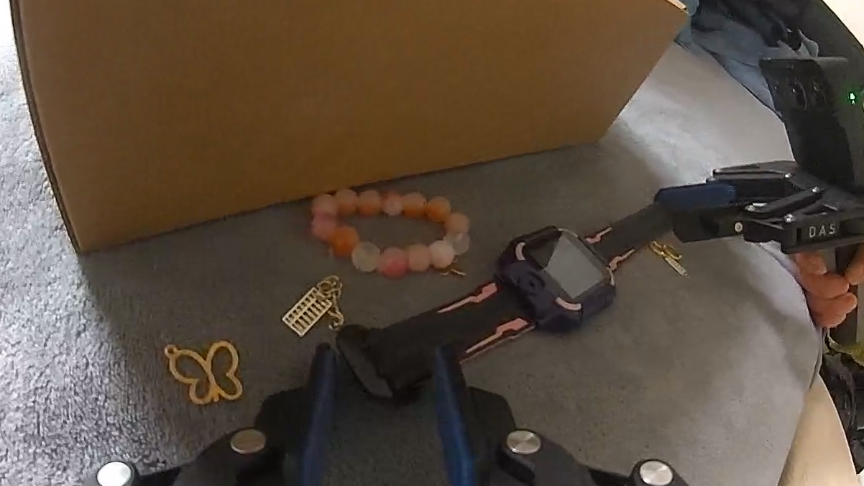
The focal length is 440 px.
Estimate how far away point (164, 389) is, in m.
0.10
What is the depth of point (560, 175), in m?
0.22
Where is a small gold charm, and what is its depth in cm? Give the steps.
Pixel: (319, 300)
Endpoints: (304, 294), (340, 327)
Size in the image = sqrt((340 - 304)^2 + (327 - 294)^2) = 49 px
Actual size ≈ 1.5 cm
Depth = focal length * actual size / size in the image = 440 * 1.5 / 49 = 13.5 cm
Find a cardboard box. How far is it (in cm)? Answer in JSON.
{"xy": [239, 27], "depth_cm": 8.8}
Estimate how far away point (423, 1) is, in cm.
10.5
